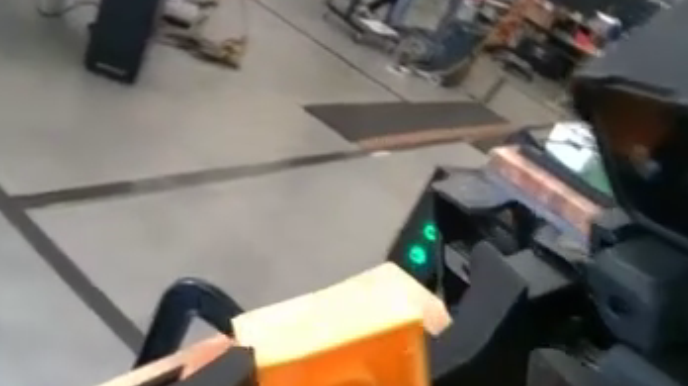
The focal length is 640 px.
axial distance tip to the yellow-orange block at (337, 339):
0.8 centimetres
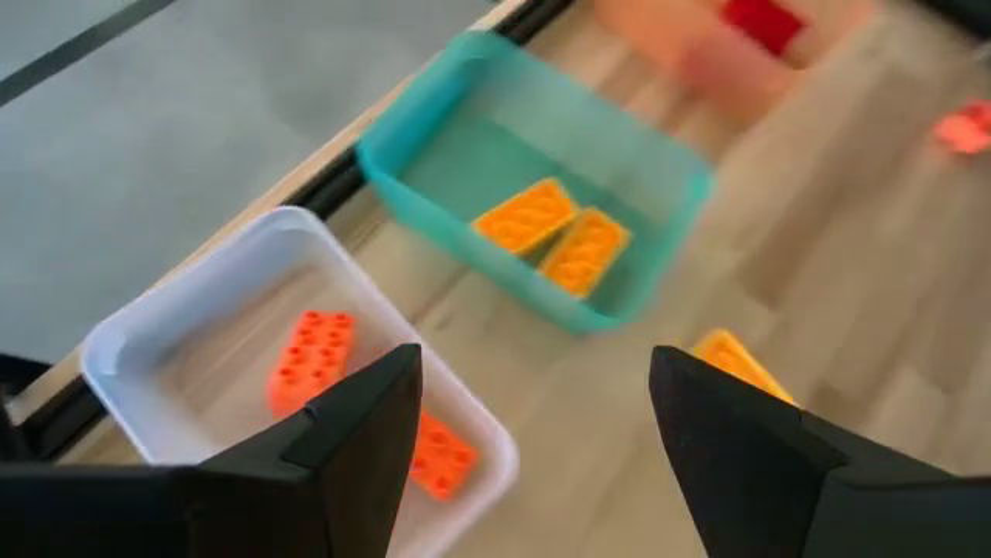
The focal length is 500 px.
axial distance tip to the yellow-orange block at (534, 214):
22.7 centimetres
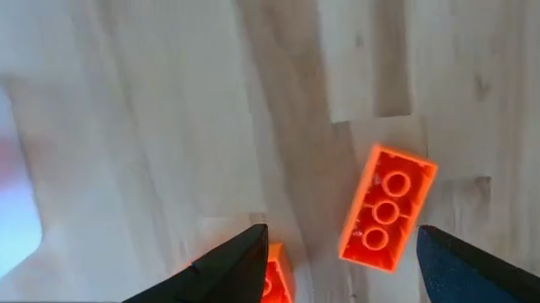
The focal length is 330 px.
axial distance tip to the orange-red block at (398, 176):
6.5 centimetres
